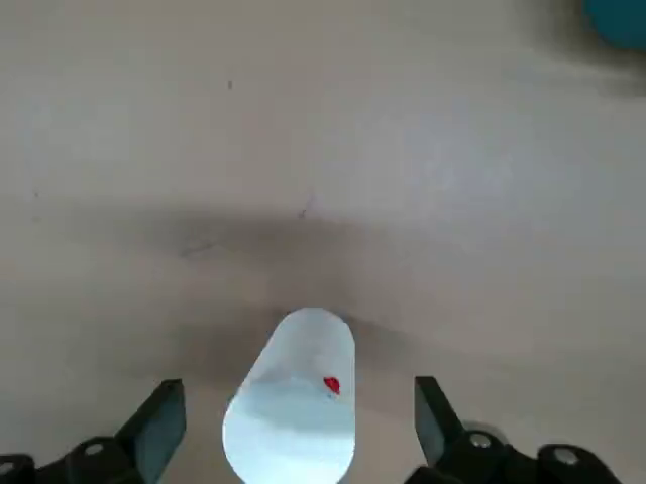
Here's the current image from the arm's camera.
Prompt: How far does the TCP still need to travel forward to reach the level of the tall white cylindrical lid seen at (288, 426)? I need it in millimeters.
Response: 9 mm

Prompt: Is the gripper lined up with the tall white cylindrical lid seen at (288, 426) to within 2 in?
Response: yes

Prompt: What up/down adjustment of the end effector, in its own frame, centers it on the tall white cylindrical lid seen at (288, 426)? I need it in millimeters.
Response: 25 mm down

